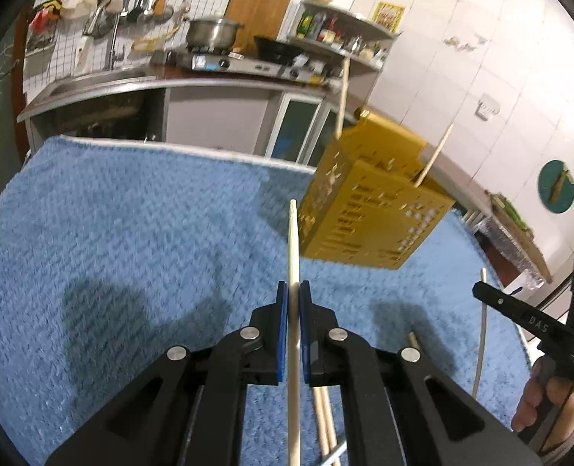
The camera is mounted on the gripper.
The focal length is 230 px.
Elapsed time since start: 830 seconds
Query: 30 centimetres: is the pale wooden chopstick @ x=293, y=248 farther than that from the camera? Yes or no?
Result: No
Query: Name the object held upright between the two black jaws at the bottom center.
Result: A thin pale wooden stick
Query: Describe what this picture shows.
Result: A black gripper holds a thin pale stick over a textured blue cloth, with a mustard-yellow container holding more sticks nearby and a kitchen counter with a sink and pots in the background.
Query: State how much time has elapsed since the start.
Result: 830 seconds have elapsed since the start.
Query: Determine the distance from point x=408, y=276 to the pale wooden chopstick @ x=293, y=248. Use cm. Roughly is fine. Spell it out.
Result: Twenty-five centimetres
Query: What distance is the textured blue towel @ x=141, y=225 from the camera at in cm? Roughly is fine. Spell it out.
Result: Twenty-two centimetres
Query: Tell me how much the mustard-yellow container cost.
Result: Can't tell from the photo
